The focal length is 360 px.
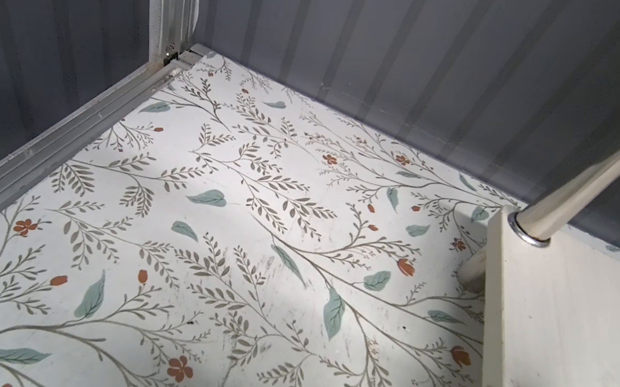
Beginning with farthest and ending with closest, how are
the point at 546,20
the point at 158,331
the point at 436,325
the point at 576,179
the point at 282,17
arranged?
the point at 282,17, the point at 546,20, the point at 436,325, the point at 576,179, the point at 158,331

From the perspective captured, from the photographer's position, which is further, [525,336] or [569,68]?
[569,68]

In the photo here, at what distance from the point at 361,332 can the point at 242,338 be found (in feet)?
0.29

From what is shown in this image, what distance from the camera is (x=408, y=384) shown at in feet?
0.80

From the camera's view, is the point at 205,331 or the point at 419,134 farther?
the point at 419,134

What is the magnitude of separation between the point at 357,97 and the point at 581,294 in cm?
31.0

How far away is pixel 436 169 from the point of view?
1.446ft

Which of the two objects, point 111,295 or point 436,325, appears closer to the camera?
point 111,295

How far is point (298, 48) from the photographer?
1.558 feet

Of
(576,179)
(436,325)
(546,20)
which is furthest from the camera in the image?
(546,20)

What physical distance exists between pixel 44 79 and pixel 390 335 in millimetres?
368

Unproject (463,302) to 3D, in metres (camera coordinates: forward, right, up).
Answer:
(0.314, 0.123, -0.086)

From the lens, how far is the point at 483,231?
0.39m

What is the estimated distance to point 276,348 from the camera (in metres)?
0.22

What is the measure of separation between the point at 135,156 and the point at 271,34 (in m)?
0.26

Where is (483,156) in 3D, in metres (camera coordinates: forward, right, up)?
(0.488, 0.204, 0.037)

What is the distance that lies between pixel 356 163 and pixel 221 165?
0.15 metres

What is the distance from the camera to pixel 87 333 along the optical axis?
18.4cm

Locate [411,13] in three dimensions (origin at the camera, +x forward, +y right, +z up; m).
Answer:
(0.428, 0.101, 0.175)

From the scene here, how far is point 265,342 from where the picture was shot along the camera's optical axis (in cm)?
22.3

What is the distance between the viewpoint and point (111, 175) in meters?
0.27

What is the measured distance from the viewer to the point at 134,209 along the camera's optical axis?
0.26 meters

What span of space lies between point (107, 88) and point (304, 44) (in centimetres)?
24.4
